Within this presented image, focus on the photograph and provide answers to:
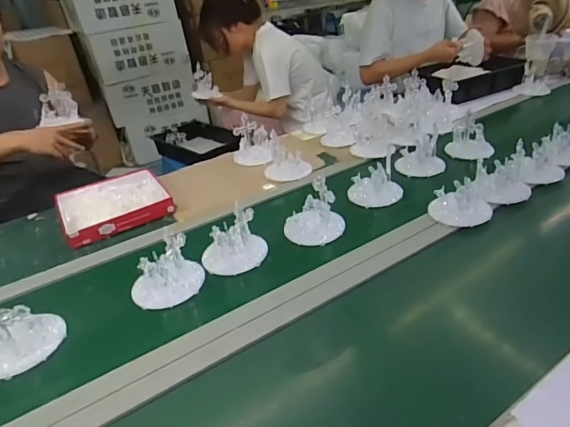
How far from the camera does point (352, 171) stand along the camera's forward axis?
1.010 meters

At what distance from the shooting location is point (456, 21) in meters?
1.634

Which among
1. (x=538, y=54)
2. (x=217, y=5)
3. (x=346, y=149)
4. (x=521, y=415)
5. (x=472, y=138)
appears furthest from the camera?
(x=217, y=5)

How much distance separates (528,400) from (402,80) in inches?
50.63

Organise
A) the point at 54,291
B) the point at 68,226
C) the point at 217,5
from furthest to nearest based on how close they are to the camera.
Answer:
the point at 217,5 → the point at 68,226 → the point at 54,291

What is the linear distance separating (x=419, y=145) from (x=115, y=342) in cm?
80.7

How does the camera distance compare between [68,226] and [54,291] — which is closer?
[54,291]

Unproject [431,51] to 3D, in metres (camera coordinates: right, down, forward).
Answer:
(0.525, -0.579, 1.431)

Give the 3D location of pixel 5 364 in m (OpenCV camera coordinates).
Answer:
(-0.428, 0.232, 0.668)

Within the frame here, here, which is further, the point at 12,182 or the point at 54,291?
the point at 12,182

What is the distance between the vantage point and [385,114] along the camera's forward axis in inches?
49.81

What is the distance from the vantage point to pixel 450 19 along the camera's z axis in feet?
5.333

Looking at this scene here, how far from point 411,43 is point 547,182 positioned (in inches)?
35.38

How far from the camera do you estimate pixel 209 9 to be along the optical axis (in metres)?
1.654

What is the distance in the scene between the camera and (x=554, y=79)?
145.0cm

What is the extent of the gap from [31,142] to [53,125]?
7.4cm

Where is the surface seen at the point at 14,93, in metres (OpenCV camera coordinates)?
(-0.851, -0.381, 1.370)

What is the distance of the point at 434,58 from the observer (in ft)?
4.742

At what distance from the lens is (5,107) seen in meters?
1.326

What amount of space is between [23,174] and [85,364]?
0.811 m

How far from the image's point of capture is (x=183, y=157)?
74.87 inches

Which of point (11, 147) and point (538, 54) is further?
point (538, 54)

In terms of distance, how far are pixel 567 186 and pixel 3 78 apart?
163.4 centimetres
